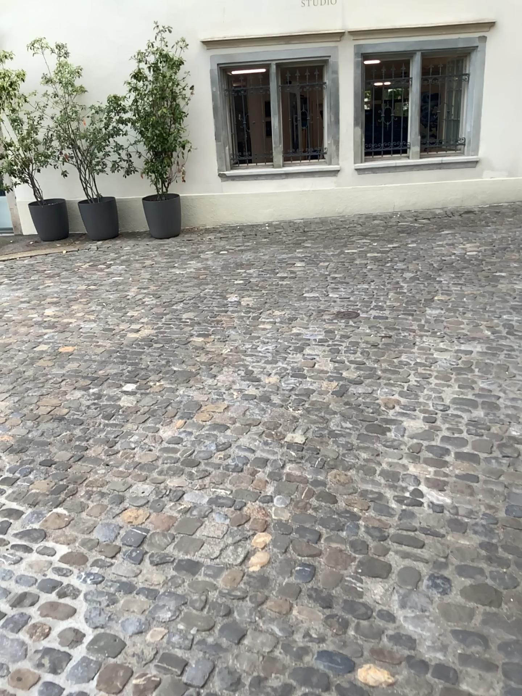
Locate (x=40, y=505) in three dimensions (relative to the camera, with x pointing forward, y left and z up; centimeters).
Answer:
(254, 96, -73)

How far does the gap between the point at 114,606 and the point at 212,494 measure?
669mm

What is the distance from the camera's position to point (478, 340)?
12.5ft

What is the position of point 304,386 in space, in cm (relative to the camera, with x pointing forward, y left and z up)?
(340, -26, -27)

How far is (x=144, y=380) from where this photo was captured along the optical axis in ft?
12.0

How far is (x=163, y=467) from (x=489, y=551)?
4.76ft

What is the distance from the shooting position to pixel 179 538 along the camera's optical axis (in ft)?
7.42

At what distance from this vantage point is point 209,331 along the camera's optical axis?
438cm

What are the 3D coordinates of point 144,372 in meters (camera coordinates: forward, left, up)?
(3.79, 0.76, -0.21)

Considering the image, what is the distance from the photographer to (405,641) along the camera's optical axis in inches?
69.6

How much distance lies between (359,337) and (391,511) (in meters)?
1.83

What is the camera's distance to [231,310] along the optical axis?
15.8 feet

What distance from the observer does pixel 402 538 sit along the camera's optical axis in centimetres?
220

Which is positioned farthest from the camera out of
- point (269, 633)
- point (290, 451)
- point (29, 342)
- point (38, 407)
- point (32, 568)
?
point (29, 342)

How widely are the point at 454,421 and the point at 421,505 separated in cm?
71

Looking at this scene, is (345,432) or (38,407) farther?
(38,407)

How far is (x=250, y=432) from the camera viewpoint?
2.97m

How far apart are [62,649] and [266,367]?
2.15 m

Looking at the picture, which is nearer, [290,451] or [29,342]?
[290,451]

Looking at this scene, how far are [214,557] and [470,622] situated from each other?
35.3 inches

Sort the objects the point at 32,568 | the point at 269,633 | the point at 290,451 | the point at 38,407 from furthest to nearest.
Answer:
1. the point at 38,407
2. the point at 290,451
3. the point at 32,568
4. the point at 269,633

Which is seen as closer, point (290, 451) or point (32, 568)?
point (32, 568)

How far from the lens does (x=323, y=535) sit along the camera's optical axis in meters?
2.23
